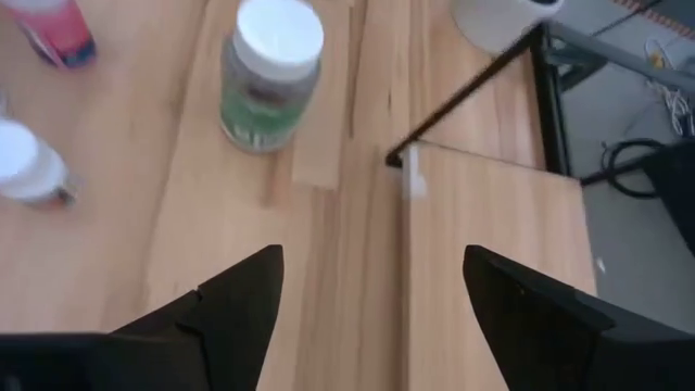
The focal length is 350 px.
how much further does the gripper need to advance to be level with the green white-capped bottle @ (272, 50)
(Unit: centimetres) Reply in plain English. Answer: Only counting the approach direction, the green white-capped bottle @ (272, 50) is forward of the fingertip plane by 11.2 centimetres.
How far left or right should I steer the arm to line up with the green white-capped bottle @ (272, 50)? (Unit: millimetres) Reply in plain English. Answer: Lining my fingers up with the green white-capped bottle @ (272, 50) takes a sideways move of 51 millimetres to the left.
